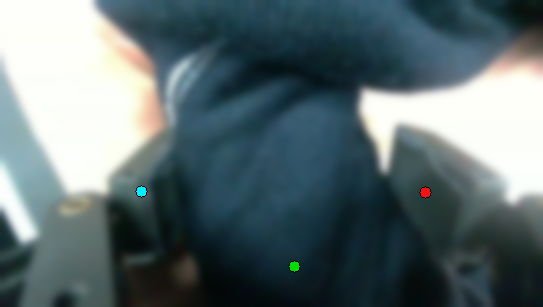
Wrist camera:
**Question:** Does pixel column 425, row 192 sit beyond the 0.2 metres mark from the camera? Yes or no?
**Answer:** No.

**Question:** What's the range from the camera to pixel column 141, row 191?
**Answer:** Roughly 0.066 metres.

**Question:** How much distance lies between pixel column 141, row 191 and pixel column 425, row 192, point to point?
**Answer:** Roughly 0.075 metres.

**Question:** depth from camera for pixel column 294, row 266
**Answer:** Roughly 0.077 metres.

